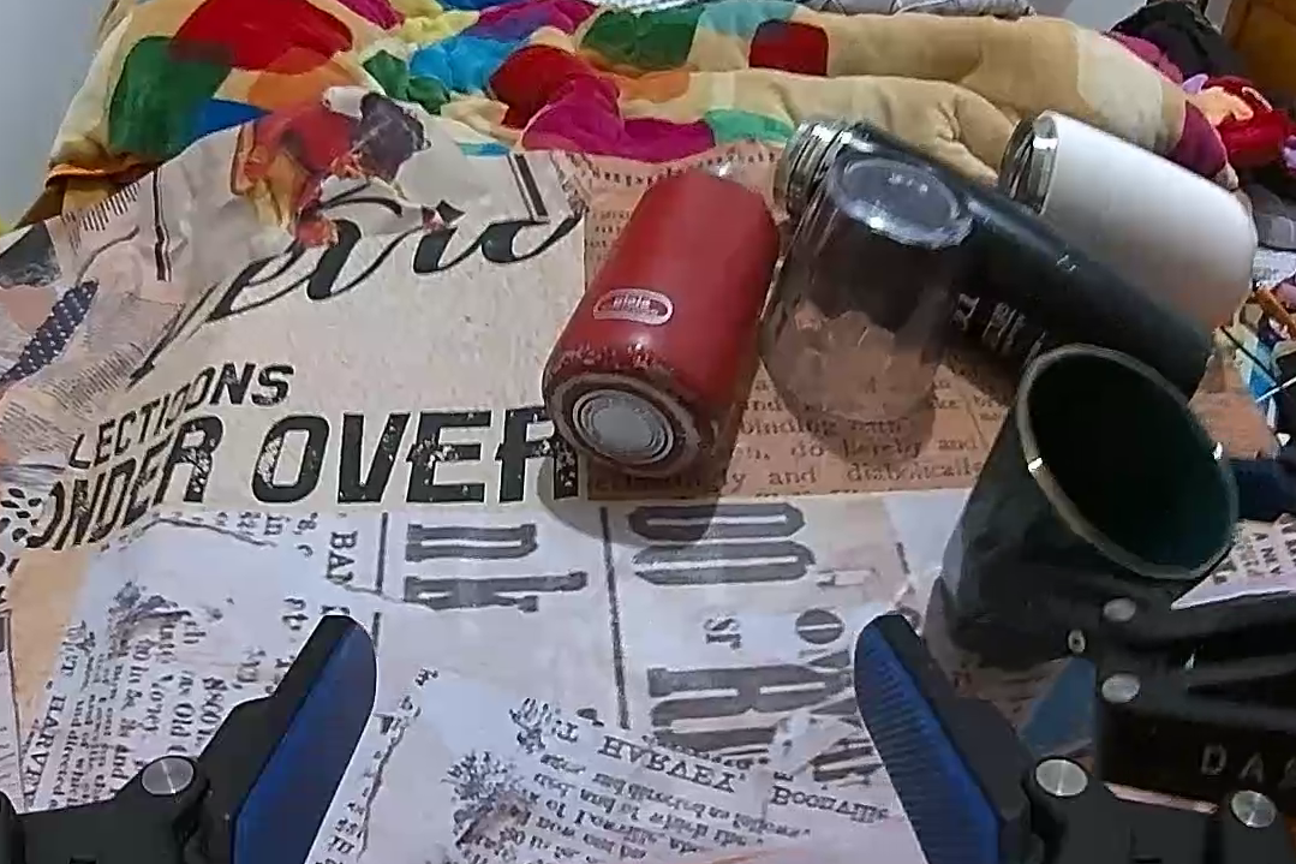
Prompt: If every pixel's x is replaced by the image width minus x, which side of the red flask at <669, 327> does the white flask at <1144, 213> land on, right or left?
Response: left

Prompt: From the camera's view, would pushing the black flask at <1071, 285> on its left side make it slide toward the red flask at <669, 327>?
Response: no

